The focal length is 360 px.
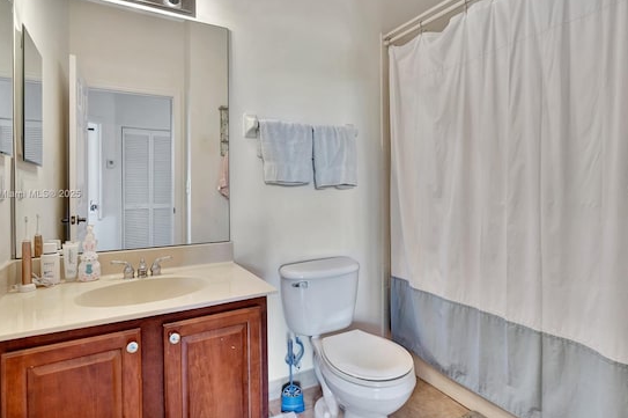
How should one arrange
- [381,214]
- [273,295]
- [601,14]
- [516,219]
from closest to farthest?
[601,14] < [516,219] < [273,295] < [381,214]

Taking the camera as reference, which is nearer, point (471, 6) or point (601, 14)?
point (601, 14)

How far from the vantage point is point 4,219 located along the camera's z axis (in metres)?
1.23

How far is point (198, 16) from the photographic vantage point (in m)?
1.66

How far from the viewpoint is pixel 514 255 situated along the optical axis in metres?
1.60

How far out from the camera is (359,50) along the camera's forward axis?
2147 mm

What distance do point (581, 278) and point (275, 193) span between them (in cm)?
136

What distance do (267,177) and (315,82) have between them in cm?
63

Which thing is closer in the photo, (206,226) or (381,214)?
(206,226)

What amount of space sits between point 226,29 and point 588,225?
5.79ft

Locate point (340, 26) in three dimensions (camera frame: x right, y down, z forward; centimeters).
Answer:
(16, -108, 207)

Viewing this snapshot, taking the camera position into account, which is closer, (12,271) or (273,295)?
(12,271)

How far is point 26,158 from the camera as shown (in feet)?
4.30

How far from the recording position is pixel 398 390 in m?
1.44

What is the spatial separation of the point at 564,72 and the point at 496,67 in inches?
11.4

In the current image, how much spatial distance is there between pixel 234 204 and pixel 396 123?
3.52ft

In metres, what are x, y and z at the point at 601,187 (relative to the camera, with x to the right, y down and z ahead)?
(1.03, -0.08, 1.31)

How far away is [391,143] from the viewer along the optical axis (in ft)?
7.15

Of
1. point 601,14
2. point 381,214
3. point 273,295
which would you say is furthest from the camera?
point 381,214

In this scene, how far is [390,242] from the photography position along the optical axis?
229 cm

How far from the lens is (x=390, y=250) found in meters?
2.30

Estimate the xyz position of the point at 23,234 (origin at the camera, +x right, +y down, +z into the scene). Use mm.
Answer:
(-1106, 96, 1331)

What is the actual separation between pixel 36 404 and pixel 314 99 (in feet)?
5.62
